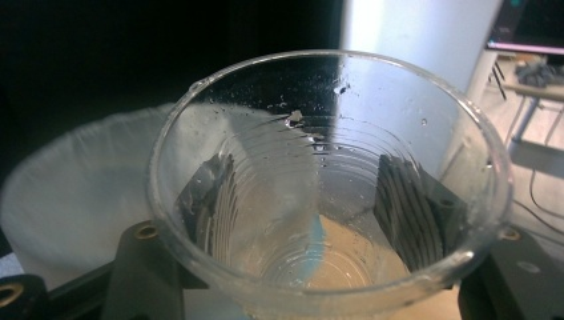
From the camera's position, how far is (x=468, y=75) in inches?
55.72

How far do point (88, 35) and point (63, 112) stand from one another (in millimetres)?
267

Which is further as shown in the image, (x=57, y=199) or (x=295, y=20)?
(x=295, y=20)

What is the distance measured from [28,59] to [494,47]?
1.796m

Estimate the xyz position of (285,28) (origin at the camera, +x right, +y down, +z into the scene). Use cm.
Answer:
(2.0, -68.9, 152.1)

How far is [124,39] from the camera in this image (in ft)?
3.325

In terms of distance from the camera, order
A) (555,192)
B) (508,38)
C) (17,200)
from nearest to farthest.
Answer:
(17,200) < (508,38) < (555,192)

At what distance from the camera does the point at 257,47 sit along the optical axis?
1494 millimetres

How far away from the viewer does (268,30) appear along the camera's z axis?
148.1 cm

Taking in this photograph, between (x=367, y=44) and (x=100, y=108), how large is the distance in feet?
4.453

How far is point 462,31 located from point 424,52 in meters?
0.177

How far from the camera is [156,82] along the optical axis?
1.167 metres

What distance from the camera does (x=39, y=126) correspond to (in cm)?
91.7

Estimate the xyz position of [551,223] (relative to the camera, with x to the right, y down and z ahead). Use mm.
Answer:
(1351, 318, 1440)

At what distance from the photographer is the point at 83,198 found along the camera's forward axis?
26.0cm

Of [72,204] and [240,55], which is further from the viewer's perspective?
[240,55]

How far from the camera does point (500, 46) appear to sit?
1.298 metres

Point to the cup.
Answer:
(326, 180)
